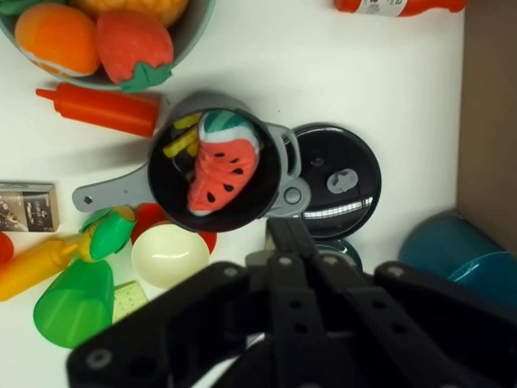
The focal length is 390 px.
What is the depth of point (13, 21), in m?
0.28
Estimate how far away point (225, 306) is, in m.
0.12
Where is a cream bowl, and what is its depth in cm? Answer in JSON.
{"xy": [170, 253], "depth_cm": 43.7}
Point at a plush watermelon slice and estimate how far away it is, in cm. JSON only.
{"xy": [223, 172], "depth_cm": 35.1}
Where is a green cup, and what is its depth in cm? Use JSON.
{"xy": [76, 307], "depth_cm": 44.4}
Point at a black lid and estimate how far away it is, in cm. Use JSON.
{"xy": [343, 150], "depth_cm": 39.7}
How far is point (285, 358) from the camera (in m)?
0.08
